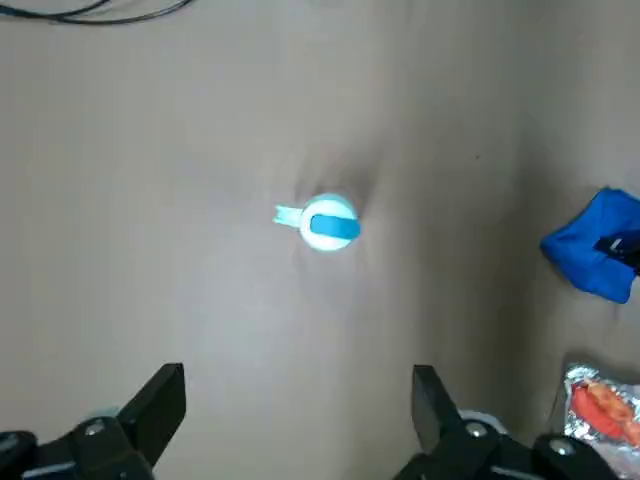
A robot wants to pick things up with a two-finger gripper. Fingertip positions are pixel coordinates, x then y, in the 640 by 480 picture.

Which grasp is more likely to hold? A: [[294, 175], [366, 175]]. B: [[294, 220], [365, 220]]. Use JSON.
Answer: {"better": "B", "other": "misses"}

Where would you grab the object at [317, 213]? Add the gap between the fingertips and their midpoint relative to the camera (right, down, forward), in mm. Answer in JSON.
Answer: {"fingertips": [[292, 216], [368, 227]], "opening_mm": 87, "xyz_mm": [10, -27, 442]}

